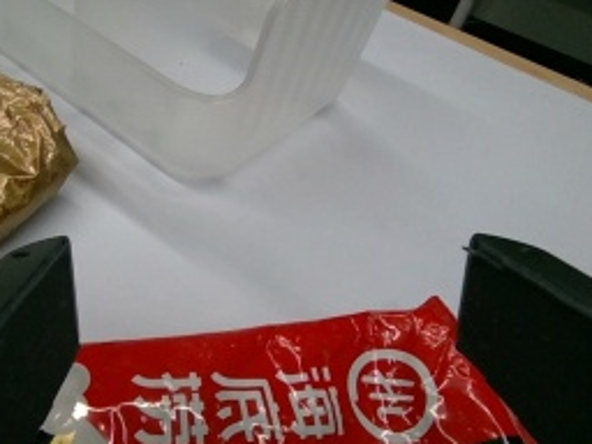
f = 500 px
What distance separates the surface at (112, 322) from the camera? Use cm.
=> 16.8 cm
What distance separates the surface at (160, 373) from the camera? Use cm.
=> 12.3 cm
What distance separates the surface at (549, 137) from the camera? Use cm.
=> 32.7 cm
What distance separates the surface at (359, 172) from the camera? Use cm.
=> 25.9 cm
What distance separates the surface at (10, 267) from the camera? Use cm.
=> 7.7 cm
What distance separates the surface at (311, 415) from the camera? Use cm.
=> 13.5 cm
